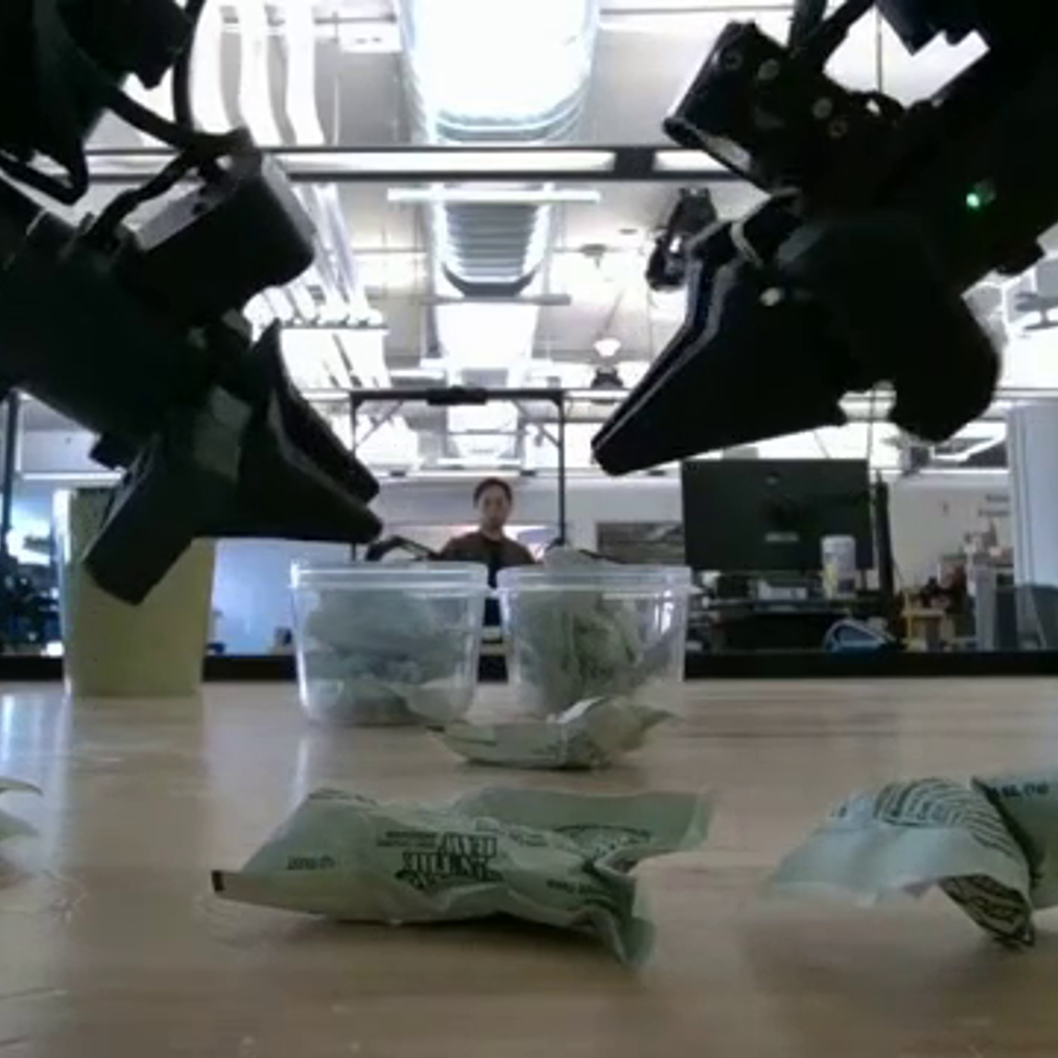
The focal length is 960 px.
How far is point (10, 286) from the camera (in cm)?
29.5
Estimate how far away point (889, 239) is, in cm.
22.6
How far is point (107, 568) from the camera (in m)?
0.276
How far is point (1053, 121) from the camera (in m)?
0.276
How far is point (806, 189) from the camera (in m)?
0.295
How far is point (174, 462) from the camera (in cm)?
26.2
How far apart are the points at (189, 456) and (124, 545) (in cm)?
3.5
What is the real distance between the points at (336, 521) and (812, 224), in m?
0.198
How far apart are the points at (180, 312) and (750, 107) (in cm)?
18.5
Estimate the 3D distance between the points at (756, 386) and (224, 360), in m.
0.196
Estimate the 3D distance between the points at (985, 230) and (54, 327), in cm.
28.7
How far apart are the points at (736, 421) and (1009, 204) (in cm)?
9.9
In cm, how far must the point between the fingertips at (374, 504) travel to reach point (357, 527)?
1.8
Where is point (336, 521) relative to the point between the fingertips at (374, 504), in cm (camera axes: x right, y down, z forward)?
-1.2, 0.7, -2.1
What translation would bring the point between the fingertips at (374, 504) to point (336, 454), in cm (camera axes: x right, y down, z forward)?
-1.5, -2.0, -0.1
